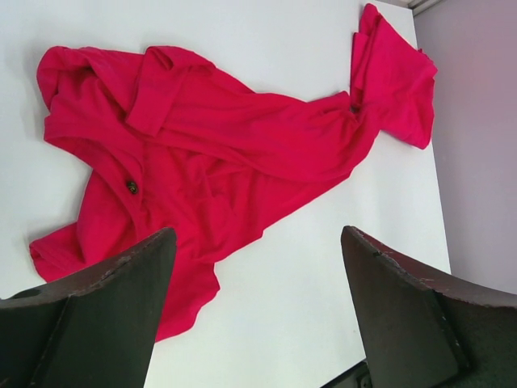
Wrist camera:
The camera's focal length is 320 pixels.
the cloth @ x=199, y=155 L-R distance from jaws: left by 3 inches
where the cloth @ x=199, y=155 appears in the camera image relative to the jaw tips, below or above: above
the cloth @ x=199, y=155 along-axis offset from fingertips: 9 inches
